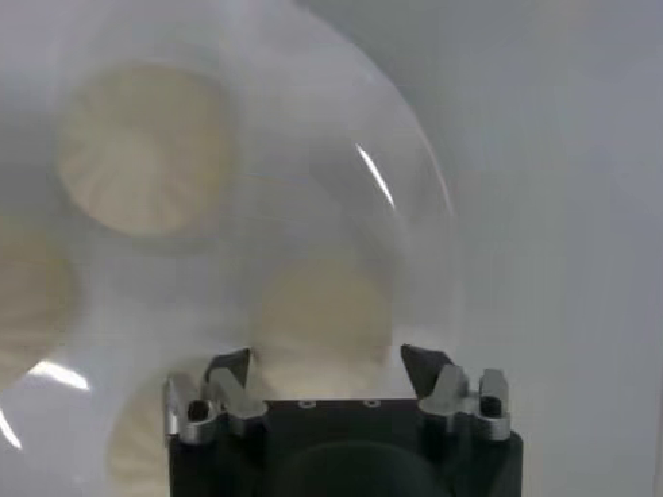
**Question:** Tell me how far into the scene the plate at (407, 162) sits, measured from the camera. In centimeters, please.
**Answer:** 25.8 cm

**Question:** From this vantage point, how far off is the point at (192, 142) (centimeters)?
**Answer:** 22.3 cm

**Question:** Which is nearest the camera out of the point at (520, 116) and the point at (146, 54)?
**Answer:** the point at (146, 54)

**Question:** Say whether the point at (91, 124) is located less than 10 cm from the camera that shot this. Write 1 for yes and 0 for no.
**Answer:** 0

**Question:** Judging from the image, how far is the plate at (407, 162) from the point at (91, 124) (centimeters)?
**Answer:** 16.6 cm

